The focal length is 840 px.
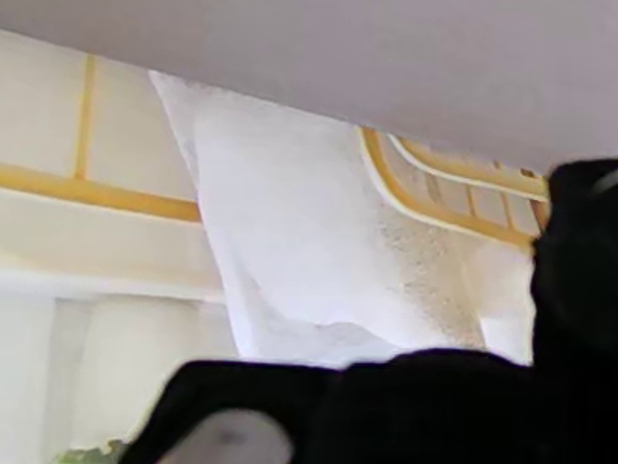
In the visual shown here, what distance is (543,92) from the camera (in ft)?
1.312

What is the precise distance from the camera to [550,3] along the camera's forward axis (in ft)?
0.998

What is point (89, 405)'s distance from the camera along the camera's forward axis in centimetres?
41.8

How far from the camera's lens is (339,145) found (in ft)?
1.672

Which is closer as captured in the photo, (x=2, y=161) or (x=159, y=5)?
(x=159, y=5)

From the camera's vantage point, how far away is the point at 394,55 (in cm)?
37.0

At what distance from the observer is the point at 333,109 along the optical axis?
0.459m

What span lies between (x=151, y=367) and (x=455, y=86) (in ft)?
0.656

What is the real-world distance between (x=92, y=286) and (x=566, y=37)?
0.803 feet

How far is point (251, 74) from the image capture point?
41.4cm

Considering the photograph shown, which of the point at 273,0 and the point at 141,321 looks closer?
the point at 273,0

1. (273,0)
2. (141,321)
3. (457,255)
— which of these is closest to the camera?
(273,0)

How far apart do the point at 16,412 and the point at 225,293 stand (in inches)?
4.32

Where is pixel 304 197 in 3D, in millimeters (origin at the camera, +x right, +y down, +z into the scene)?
(0, -20, 496)

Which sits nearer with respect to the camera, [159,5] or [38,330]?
[159,5]

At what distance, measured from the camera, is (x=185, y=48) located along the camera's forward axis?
1.266 feet

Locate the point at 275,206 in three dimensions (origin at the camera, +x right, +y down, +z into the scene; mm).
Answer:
(-16, -15, 485)

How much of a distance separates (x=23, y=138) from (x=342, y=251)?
17.9 centimetres

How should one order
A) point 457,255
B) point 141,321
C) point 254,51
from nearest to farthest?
point 254,51 < point 141,321 < point 457,255

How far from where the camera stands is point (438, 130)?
1.578ft

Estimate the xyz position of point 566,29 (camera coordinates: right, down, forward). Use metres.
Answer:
(0.104, -0.083, 0.324)

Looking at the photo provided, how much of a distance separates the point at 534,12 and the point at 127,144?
219 millimetres

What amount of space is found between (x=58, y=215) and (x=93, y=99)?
5.9cm
